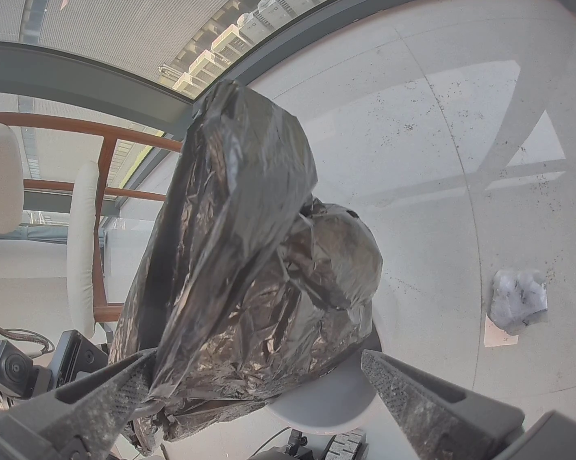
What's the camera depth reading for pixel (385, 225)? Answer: 16.0 in
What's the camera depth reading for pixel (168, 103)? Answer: 27.0 in
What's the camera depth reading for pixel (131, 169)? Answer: 47.8 in
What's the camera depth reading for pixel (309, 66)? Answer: 21.6 in
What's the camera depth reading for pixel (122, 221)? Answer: 58.5 in
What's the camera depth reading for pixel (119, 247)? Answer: 59.6 in
